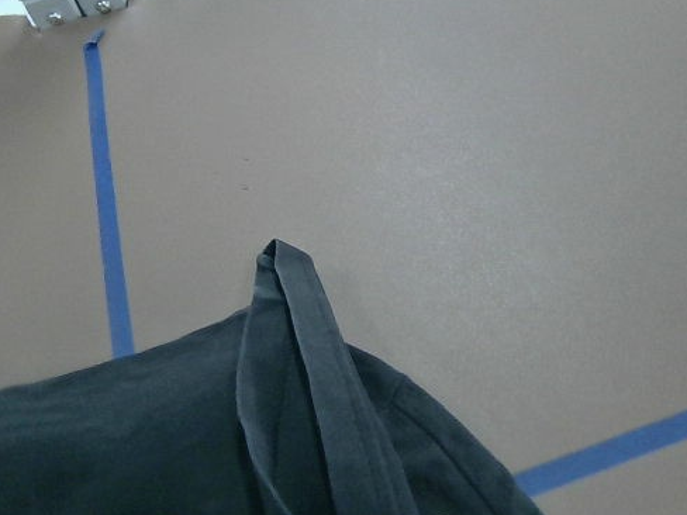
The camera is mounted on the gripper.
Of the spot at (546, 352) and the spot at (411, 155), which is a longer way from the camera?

The spot at (411, 155)

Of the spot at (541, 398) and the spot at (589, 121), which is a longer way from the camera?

The spot at (589, 121)

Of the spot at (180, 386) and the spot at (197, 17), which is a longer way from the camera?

The spot at (197, 17)

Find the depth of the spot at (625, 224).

Approx. 12.2 inches

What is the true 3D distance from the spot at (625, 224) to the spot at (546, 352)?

Approx. 3.2 inches

